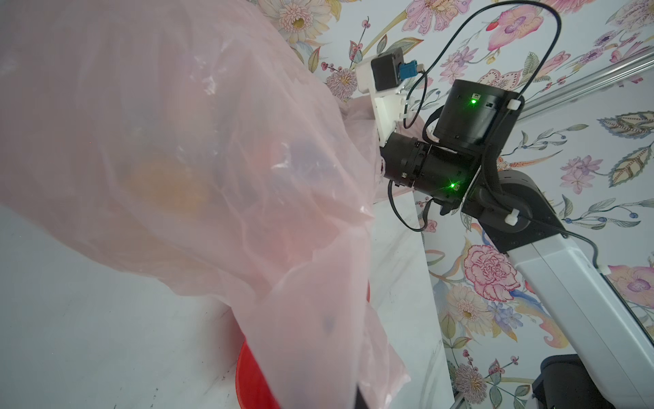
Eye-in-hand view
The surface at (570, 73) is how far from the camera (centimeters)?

Its depth is about 60.5 cm.

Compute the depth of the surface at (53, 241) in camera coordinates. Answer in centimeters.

Somewhere near 19.2 cm.

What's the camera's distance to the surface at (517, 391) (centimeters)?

61.1 cm, roughly.

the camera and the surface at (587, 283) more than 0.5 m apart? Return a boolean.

false

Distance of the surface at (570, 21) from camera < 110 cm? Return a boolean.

true

